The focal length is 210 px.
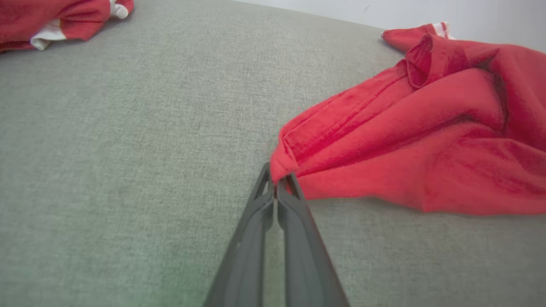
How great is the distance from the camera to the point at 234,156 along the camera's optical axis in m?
0.133

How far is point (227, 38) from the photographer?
0.213 meters

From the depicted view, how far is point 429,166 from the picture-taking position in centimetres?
14.0

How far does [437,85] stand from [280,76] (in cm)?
12.7

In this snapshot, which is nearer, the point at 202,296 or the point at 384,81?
the point at 202,296

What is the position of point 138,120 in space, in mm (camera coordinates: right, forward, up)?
(-92, 136, 29)

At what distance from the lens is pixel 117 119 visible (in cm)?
13.4

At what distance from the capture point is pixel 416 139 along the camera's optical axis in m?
0.151

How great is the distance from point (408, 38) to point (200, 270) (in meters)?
0.337

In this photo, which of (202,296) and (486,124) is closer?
(202,296)

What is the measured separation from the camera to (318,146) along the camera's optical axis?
0.463ft

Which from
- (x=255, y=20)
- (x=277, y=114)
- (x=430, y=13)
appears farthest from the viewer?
(x=430, y=13)

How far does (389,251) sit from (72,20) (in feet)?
1.025

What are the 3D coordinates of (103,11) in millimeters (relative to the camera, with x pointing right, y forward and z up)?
(-162, 182, 144)

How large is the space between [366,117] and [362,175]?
0.057 meters

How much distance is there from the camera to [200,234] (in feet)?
0.358

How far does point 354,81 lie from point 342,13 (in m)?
0.436

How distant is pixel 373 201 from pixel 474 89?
0.135 meters

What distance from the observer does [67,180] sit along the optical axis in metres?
0.110

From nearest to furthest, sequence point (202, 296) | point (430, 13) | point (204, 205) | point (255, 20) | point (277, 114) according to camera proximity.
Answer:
point (202, 296) → point (204, 205) → point (277, 114) → point (255, 20) → point (430, 13)

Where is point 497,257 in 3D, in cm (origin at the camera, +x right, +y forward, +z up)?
(14.2, 12.3, -6.0)

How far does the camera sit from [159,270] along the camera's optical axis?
9.8cm

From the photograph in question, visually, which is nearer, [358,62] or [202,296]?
[202,296]
